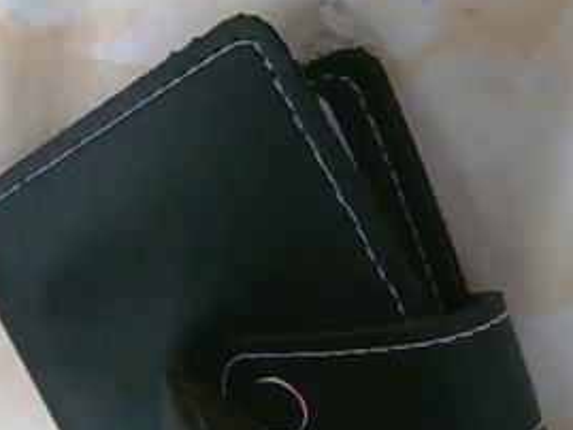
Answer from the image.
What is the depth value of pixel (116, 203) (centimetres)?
14 cm
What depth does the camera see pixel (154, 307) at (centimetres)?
15 cm
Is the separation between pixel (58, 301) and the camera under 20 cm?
yes
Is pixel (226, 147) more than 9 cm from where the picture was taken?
yes
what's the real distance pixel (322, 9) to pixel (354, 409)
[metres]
0.06 m
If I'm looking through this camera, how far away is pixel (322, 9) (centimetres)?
14 cm
